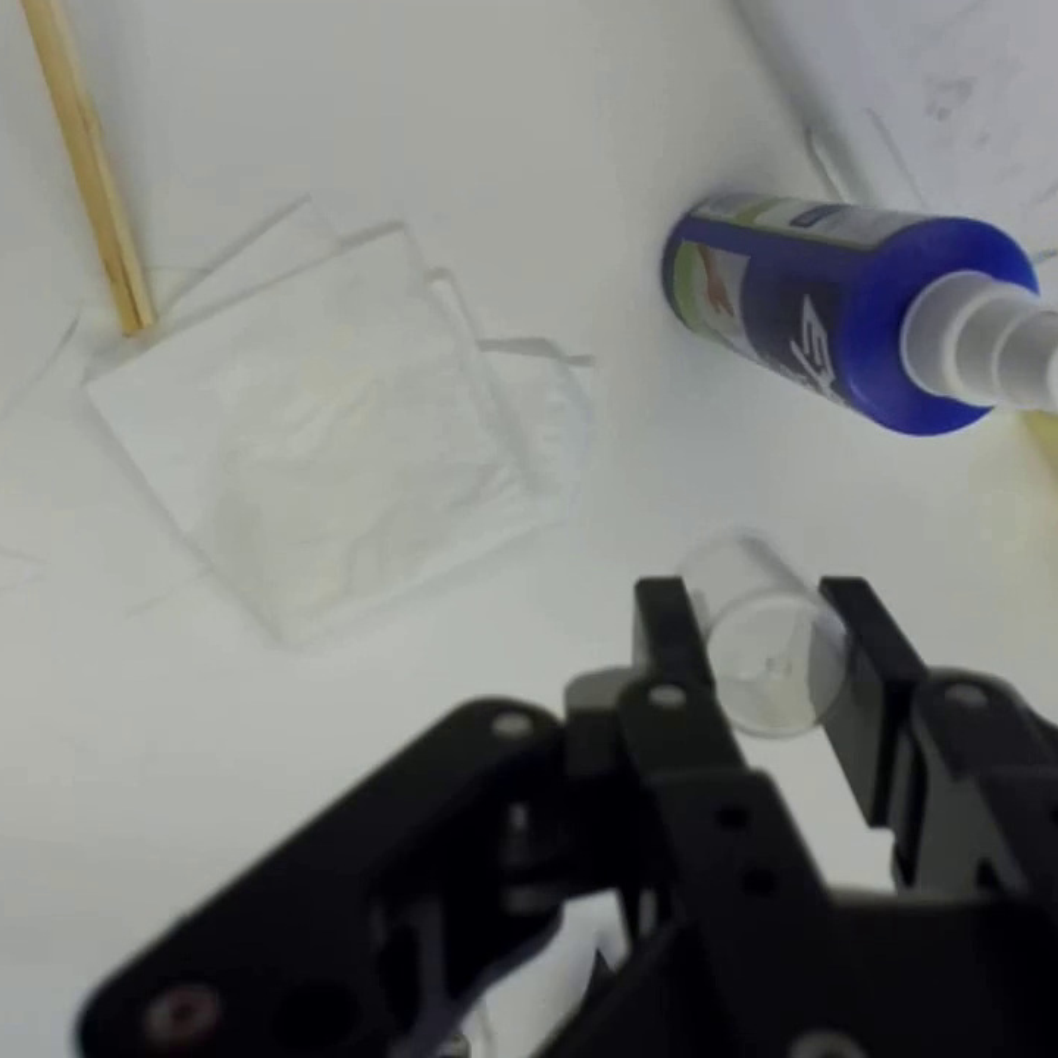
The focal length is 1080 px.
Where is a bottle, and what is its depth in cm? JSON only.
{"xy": [875, 303], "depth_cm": 24.6}
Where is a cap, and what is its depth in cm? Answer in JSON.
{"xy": [998, 354], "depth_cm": 21.9}
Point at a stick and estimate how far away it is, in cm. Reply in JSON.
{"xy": [124, 252], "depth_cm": 32.7}
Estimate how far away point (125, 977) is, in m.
0.085
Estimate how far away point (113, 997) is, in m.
0.083
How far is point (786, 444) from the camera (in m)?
0.408
